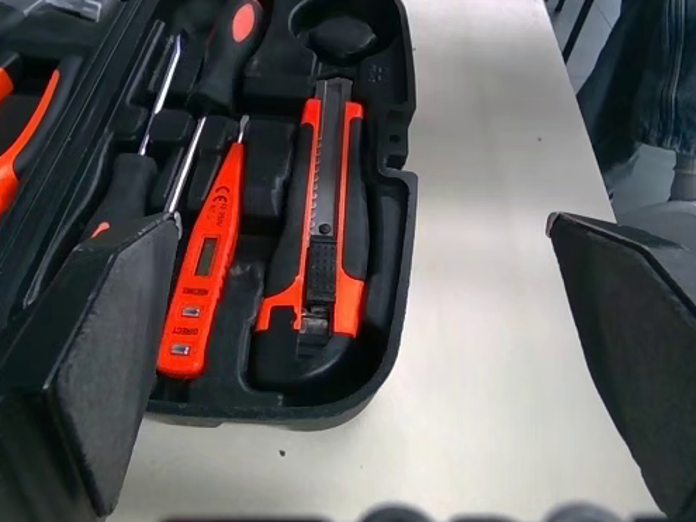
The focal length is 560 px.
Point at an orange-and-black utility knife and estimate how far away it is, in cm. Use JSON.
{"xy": [311, 311], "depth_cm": 20.3}
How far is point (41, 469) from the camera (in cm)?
6.1
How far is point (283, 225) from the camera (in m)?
0.225
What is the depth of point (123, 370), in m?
0.075
